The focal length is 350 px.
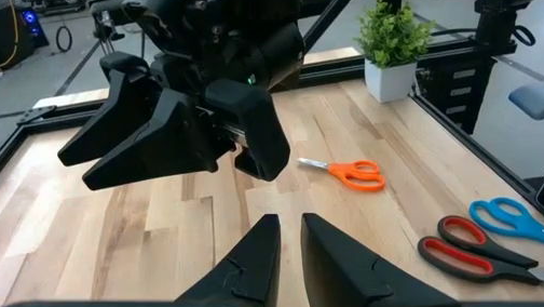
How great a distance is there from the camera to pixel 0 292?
37.1cm

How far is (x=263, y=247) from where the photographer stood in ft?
0.262

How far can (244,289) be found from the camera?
0.060 metres

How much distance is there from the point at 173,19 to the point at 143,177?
0.328 feet

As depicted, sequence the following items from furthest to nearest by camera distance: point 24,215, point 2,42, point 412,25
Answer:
1. point 2,42
2. point 412,25
3. point 24,215

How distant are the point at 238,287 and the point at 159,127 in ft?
0.558

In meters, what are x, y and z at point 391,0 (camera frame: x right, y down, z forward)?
(0.209, -0.269, 0.630)

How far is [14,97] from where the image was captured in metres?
3.239

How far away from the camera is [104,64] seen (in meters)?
0.287

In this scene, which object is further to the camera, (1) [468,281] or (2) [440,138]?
(2) [440,138]

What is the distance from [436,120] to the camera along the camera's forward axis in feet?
1.878

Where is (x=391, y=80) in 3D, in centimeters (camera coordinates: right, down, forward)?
(20.3, -12.4, 61.0)

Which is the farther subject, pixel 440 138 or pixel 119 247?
pixel 440 138

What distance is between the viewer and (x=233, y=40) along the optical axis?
0.819ft

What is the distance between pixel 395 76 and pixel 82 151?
0.515 m

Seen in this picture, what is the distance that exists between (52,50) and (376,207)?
202.24 inches

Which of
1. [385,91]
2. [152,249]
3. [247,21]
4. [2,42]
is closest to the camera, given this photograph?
[247,21]

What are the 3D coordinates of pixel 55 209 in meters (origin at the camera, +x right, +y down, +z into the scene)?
(-0.308, 0.079, 0.480)

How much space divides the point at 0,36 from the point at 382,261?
5132 mm

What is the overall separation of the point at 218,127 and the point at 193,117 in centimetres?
1.7

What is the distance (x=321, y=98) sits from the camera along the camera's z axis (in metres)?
0.671

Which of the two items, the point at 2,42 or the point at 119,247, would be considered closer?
the point at 119,247

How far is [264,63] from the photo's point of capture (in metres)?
0.272
